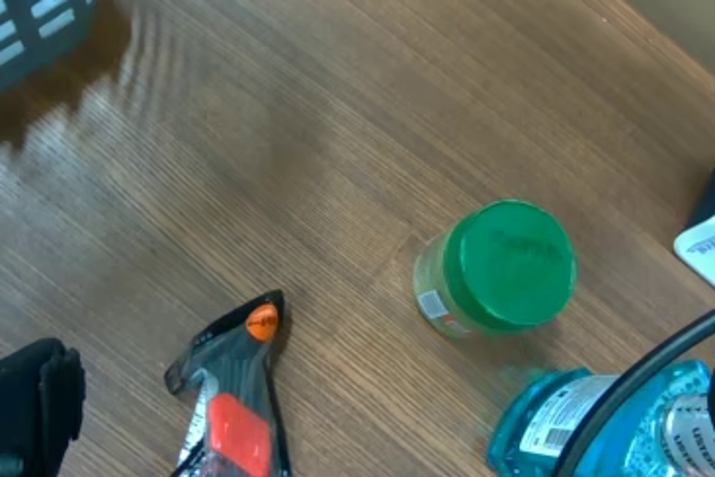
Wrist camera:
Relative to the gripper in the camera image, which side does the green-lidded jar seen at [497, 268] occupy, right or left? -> right
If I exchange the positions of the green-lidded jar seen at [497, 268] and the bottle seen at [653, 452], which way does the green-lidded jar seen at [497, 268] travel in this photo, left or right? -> right
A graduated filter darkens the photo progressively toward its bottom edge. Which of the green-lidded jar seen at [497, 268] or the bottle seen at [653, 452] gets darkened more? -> the bottle
